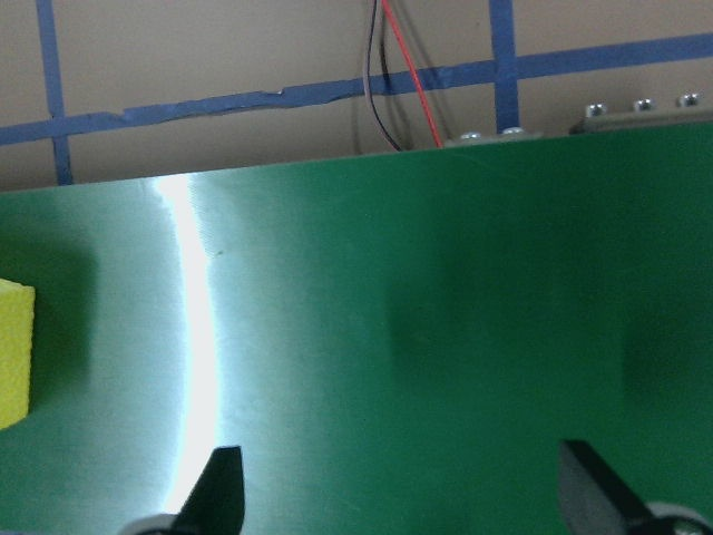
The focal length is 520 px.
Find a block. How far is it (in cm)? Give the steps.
Location: (12, 350)
Edges: (17, 283), (17, 421)
Apparent size = 421 - 283 = 138 px
Physical size ≈ 6.1 cm
Distance from the camera = focal length × physical size / apparent size = 520 × 6.1 / 138 = 23.0 cm
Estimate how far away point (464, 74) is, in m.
0.237
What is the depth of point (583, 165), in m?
0.167
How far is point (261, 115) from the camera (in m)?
0.260
